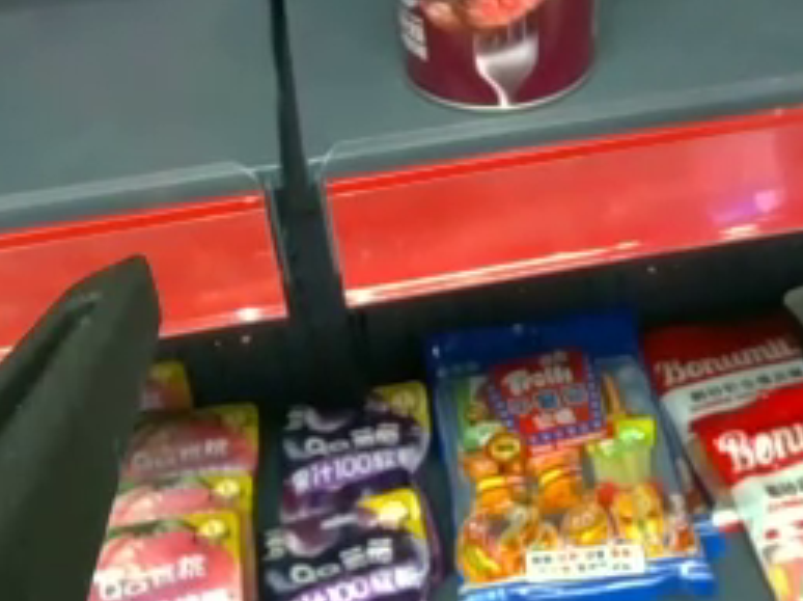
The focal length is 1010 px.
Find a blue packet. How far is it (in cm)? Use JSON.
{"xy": [577, 524], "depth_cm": 65.6}
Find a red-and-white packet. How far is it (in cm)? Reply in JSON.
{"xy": [798, 449], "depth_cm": 67.7}
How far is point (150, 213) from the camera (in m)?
0.306
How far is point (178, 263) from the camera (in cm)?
31.0
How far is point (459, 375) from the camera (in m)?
0.740
